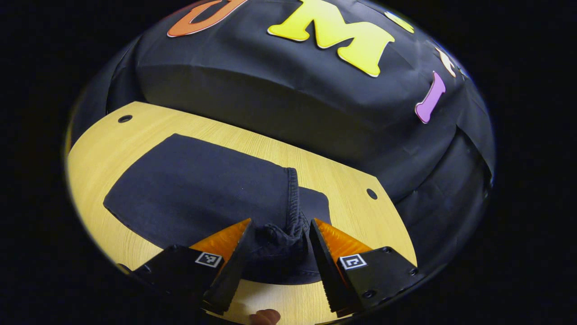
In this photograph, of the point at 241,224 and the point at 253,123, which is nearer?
the point at 241,224

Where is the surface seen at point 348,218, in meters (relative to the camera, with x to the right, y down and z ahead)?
(0.140, 0.137, 0.287)

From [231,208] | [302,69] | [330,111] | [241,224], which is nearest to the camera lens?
[241,224]

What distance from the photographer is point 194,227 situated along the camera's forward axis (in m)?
0.12

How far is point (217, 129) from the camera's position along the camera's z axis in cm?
36.6

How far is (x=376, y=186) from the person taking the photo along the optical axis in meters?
0.49

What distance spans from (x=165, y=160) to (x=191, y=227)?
13.4cm

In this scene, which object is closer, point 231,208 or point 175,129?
point 231,208

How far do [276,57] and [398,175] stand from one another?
0.70 meters

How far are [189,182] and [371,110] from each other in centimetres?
50.0

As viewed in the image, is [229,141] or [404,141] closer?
[229,141]

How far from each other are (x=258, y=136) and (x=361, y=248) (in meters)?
0.40

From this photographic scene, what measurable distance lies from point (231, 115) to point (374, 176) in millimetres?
619

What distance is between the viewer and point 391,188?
21.61 inches

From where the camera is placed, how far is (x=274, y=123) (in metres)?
0.41

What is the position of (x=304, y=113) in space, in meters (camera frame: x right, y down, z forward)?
(0.050, -0.169, 0.389)

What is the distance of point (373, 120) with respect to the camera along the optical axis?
39.3 centimetres

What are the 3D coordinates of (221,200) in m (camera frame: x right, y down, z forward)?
(-0.085, 0.051, 0.169)

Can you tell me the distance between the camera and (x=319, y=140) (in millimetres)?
456

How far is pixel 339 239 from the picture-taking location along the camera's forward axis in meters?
0.10

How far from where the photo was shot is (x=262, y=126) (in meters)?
0.42

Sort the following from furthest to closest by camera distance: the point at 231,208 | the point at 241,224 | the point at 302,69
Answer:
the point at 302,69 → the point at 231,208 → the point at 241,224

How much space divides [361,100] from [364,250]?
16.95 inches
